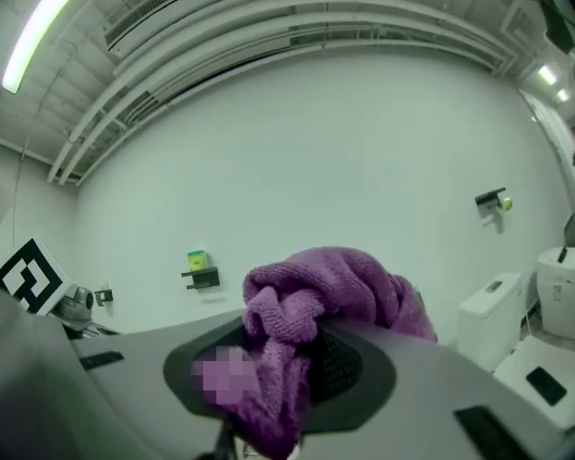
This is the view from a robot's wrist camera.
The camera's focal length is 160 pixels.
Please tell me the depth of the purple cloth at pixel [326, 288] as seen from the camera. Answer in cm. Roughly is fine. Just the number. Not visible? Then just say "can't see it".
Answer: 9
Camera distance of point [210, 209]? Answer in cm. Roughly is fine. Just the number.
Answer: 89
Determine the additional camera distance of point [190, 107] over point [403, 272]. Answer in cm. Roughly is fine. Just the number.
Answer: 34
